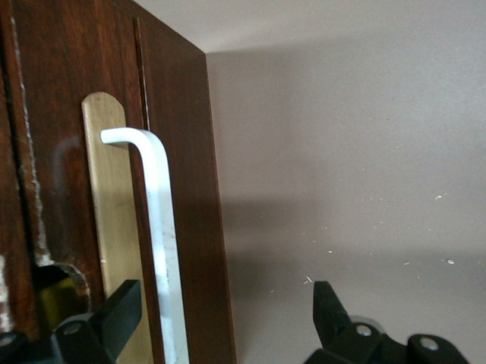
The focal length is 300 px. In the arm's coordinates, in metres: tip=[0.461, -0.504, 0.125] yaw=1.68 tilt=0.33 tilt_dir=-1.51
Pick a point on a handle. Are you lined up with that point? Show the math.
Handle: pixel (161, 228)
Where the gripper would land: (279, 237)
Gap right in the picture ≈ -0.028 m
Gap up in the picture ≈ 0.041 m
Picture right, in the arm's axes = (cos(yaw), sin(yaw)) = (cos(1.68), sin(1.68)) = (-0.109, 0.994)
Picture up, in the arm's axes = (-sin(yaw), cos(yaw)) = (-0.994, -0.109)
Move = gap right * picture right + gap up * picture up = -0.028 * (-0.109, 0.994) + 0.041 * (-0.994, -0.109) = (-0.038, -0.032) m
Target = tip + move = (0.461, -0.504) + (-0.038, -0.032) = (0.423, -0.536) m
Length of the move = sqrt((-0.038)^2 + (-0.032)^2) = 0.050 m
Lined up (within 0.02 m)? 0.050 >= 0.02, so no
